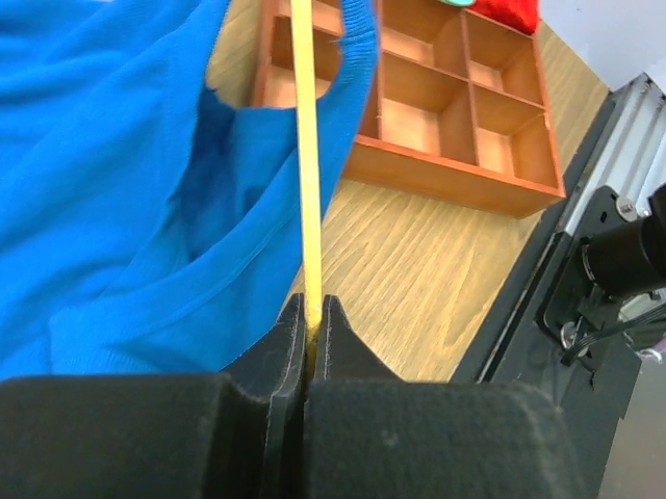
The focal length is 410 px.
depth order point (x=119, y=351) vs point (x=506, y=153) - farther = Point (x=506, y=153)
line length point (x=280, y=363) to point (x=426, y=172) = 25.2 cm
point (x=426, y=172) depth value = 30.9 cm
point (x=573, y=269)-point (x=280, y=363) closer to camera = Point (x=280, y=363)
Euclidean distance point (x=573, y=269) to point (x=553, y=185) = 8.4 cm
